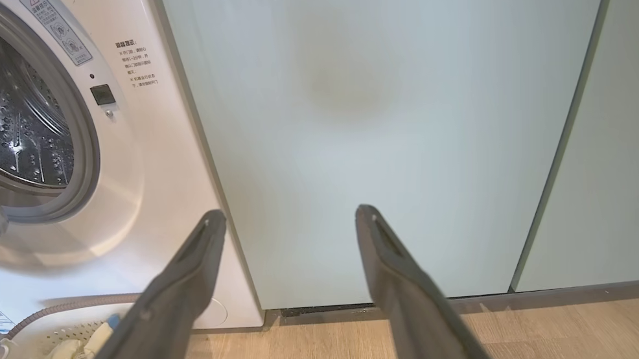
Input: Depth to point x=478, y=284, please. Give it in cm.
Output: Close to 53.3 cm.
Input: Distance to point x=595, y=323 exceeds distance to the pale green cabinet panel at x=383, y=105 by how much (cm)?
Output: My estimate is 23.4 cm.
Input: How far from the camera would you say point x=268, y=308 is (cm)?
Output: Somewhere near 59.1 cm.
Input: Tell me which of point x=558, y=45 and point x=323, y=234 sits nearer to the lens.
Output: Point x=558, y=45 is closer.
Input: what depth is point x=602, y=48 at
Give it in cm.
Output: The camera is 33.3 cm from point x=602, y=48.
